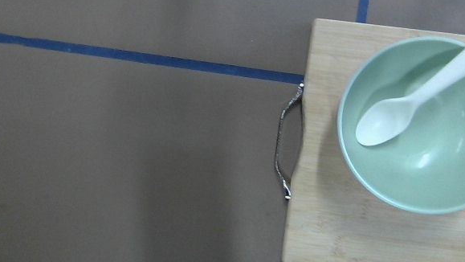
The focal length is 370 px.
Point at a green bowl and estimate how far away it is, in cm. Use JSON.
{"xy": [446, 163], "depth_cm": 31.8}
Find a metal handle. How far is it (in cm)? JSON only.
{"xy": [296, 100], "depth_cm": 37.3}
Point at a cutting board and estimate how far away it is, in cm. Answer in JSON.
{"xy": [341, 228], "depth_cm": 35.4}
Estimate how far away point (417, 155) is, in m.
0.332
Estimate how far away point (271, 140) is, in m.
0.373
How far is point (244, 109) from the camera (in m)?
0.375
